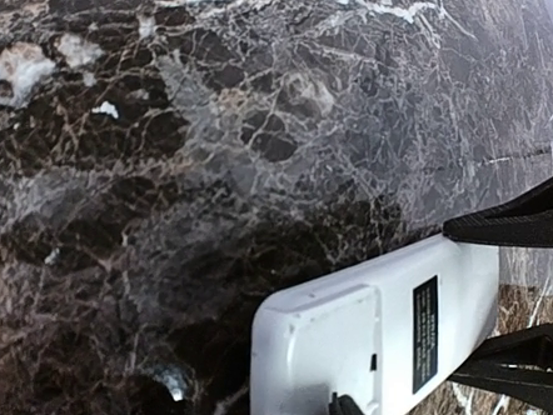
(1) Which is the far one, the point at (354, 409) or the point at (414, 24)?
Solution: point at (414, 24)
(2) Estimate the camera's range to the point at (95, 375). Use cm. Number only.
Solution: 8.5
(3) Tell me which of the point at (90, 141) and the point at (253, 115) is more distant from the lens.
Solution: point at (253, 115)
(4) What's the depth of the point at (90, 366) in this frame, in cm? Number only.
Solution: 8.4
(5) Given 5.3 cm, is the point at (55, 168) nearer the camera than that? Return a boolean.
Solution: False
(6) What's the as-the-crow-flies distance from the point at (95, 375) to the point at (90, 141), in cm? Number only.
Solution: 5.2
